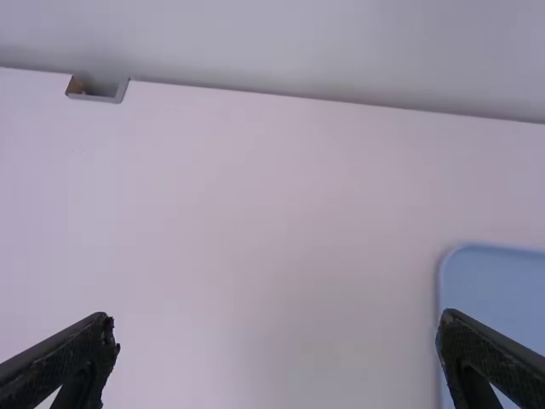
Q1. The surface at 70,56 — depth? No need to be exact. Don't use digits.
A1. Thirty-seven centimetres

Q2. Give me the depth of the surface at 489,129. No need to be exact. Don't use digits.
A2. Thirty-four centimetres

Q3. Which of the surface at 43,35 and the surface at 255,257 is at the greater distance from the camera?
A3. The surface at 43,35

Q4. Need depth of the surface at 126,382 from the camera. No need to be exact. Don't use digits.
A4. Twenty-six centimetres

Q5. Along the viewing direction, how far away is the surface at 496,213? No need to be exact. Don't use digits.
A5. Thirty-one centimetres

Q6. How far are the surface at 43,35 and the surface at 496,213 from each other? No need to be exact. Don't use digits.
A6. Forty-nine centimetres

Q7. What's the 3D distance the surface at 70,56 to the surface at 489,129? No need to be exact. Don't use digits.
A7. Forty-six centimetres

